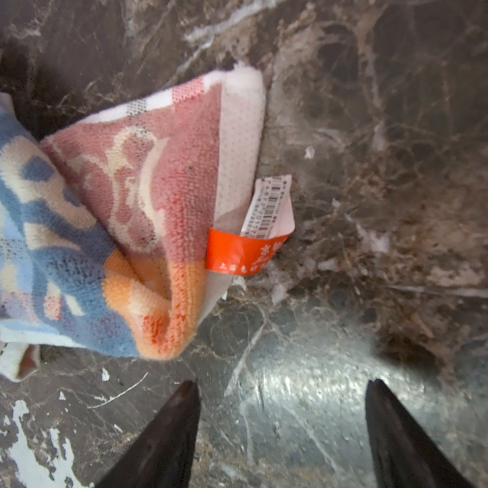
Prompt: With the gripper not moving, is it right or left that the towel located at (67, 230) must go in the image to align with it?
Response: right

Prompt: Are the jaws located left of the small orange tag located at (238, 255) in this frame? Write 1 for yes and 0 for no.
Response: 0

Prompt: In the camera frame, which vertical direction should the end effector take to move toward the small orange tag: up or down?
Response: up

